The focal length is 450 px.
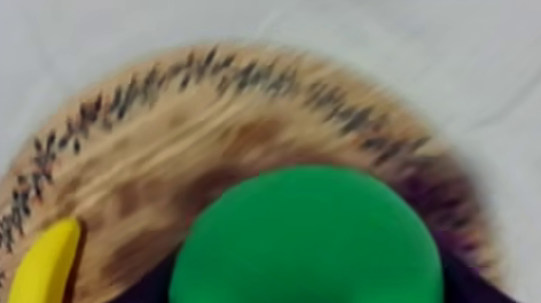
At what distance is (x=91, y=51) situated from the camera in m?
0.266

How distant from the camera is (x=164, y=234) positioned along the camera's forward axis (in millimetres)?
229

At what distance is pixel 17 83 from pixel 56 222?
0.345 ft

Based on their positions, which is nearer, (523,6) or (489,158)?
(489,158)

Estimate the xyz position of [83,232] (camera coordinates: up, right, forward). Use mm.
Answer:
(-44, -106, 232)

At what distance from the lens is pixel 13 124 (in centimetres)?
25.8

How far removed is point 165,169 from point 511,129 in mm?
197

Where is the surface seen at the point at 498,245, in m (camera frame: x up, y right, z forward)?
(-0.051, 0.120, 0.212)

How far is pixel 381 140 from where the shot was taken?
227 millimetres

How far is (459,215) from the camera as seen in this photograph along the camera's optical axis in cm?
21.0

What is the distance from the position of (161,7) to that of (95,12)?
0.159 ft

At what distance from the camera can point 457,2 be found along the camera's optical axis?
25.5 centimetres

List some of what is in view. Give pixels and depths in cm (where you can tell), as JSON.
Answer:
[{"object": "pear", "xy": [306, 270]}, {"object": "board", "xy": [158, 156], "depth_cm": 23.9}]

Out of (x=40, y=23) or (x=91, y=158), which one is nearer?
(x=91, y=158)

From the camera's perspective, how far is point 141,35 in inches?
10.44

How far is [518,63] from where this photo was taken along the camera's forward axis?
24.0 cm

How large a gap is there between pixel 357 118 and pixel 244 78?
0.065 meters

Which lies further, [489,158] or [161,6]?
[161,6]
